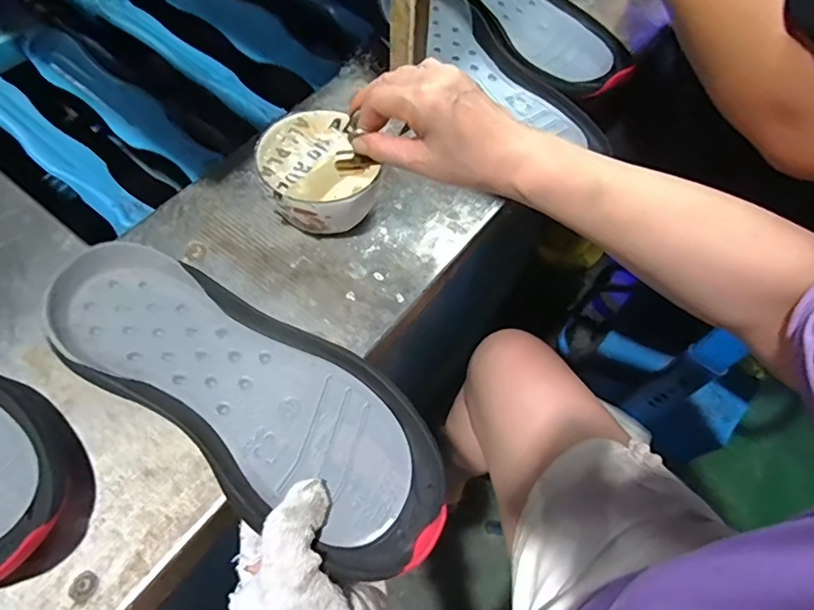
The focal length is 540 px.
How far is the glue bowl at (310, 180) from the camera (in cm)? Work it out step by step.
Edge pixels: (257, 170), (381, 171)
Real size ≈ 10.9 cm
Size in the image = √((381 - 257)² + (171 - 170)²) = 124 px
Depth = focal length × real size / size in the image = 540 × 10.9 / 124 = 47.5 cm
